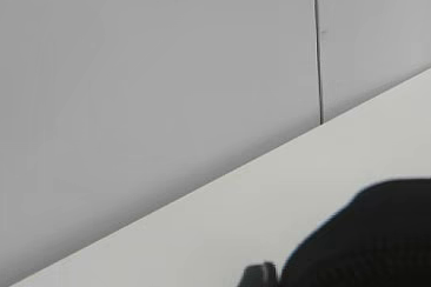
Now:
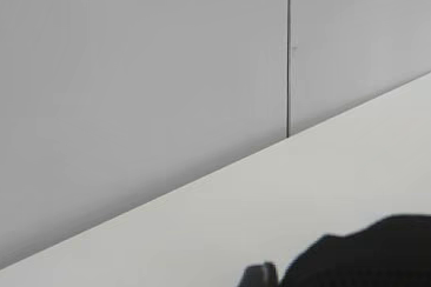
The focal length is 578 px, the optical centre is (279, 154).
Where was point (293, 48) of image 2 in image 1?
[322, 32]
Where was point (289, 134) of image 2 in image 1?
[323, 120]
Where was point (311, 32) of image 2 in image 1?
[340, 14]
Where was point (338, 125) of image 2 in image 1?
[372, 108]
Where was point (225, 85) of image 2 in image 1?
[255, 73]
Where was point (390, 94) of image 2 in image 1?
[424, 74]
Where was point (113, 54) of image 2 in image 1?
[141, 48]
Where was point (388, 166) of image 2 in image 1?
[426, 147]
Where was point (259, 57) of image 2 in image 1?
[288, 43]
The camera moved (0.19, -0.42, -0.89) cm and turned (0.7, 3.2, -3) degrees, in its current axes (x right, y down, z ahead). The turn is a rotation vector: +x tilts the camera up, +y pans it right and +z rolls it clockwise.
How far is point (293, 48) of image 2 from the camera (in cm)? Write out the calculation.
In image 1: (322, 32)
Lens distortion: small
Corrected for the turn = (322, 32) rotated by (-0.7, -3.2, 3) degrees = (296, 41)
Shift in y = 41 - 48 = -7 px, too small to triangulate
Estimated depth ~ 53.9 cm
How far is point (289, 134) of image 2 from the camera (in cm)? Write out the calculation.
In image 1: (323, 120)
Lens distortion: small
Corrected for the turn = (323, 120) rotated by (-0.7, -3.2, 3) degrees = (292, 129)
Shift in y = 129 - 134 = -5 px, too small to triangulate
Estimated depth ~ 58.7 cm
